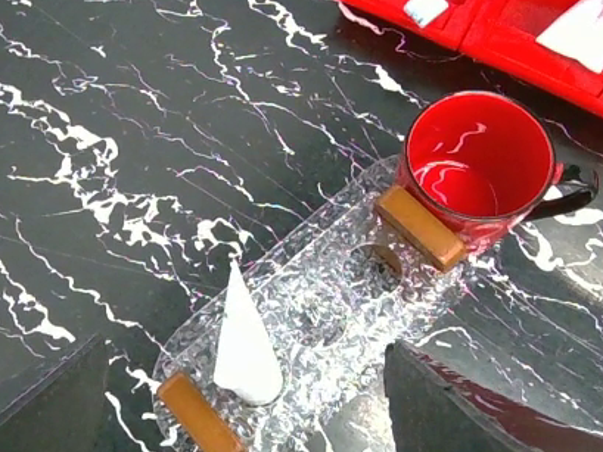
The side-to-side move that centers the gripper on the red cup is 16.3 centimeters to the right.
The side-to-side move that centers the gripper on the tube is 24.1 centimeters to the right.
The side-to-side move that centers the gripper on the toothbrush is 12.9 centimeters to the right.
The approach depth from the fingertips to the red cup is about 24.5 centimeters.
